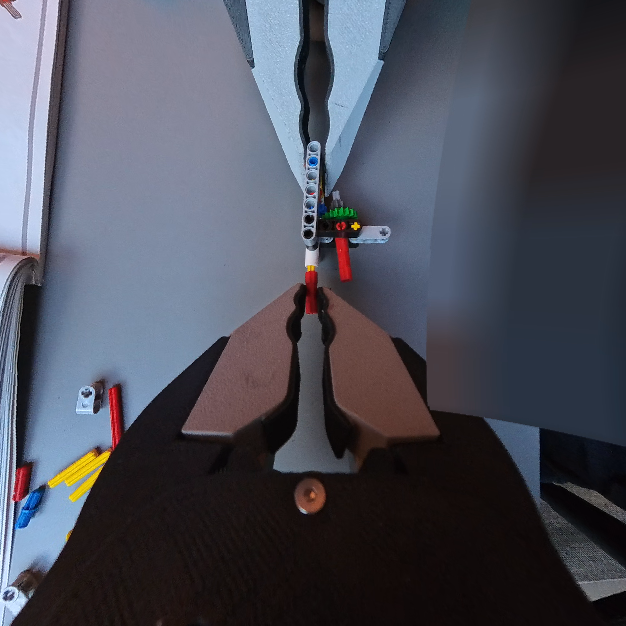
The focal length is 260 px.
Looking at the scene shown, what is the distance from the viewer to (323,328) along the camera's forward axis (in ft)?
0.392

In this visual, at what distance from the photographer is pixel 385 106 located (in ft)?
0.644

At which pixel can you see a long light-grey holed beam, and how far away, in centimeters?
[311,193], 14.4 centimeters

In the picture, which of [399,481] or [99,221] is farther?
[99,221]

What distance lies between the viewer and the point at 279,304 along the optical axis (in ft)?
0.373

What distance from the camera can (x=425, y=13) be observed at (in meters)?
0.212

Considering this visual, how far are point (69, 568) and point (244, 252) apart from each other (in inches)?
5.78

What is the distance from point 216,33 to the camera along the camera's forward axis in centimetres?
17.7

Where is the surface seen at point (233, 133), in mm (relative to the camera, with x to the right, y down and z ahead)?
(-52, -118, 172)

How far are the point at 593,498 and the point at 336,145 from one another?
156.0 cm

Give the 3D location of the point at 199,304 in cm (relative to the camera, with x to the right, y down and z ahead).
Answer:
(-6.9, -0.5, 15.9)

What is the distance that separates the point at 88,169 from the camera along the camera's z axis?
0.154m

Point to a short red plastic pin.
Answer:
(311,293)

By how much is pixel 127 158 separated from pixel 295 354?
0.165 metres

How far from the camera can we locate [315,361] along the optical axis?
0.168 metres

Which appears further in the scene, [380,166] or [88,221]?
[380,166]

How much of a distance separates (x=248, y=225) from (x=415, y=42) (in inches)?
7.97

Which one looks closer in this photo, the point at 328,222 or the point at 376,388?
the point at 376,388

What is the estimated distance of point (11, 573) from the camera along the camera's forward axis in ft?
0.423

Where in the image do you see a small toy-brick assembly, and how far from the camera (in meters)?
[333, 225], 0.144 meters
